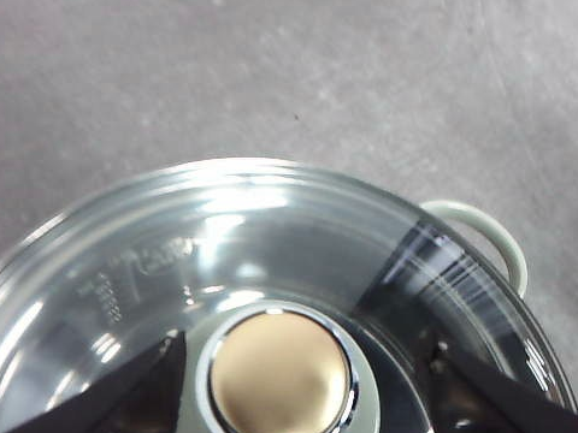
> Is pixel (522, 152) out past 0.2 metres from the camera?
Yes
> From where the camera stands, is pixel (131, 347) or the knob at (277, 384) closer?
The knob at (277, 384), it seems.
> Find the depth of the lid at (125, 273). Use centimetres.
Close to 24.4 centimetres.
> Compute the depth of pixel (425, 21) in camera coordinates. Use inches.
Approximately 21.7 inches.
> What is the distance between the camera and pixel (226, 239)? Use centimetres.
It's 26.0 centimetres away.
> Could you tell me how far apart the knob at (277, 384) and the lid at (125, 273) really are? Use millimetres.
Just about 120 millimetres.
